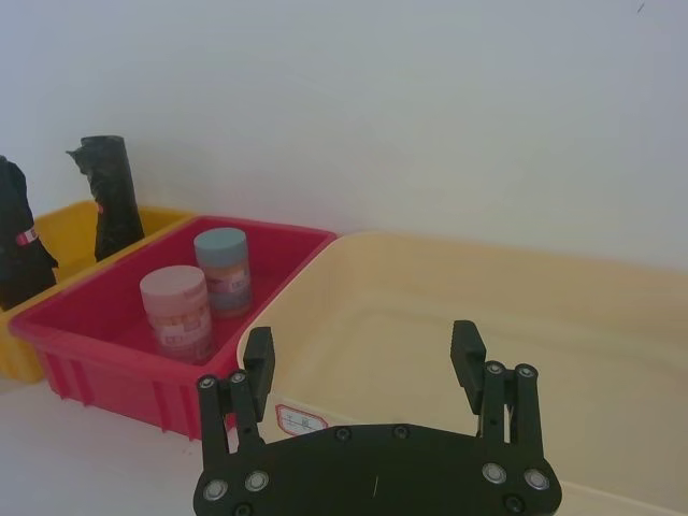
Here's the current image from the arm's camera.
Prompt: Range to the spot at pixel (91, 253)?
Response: 546 millimeters.

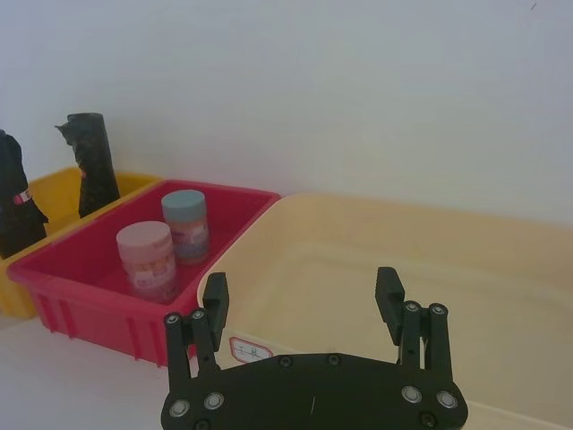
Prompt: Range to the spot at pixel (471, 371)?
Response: 291 millimeters.

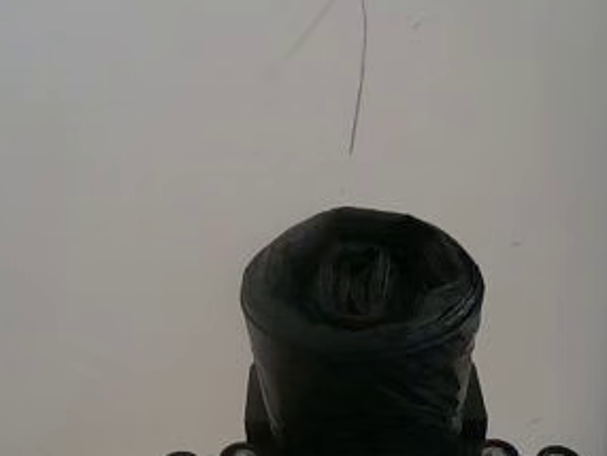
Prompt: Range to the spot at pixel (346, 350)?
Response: 144 millimeters.

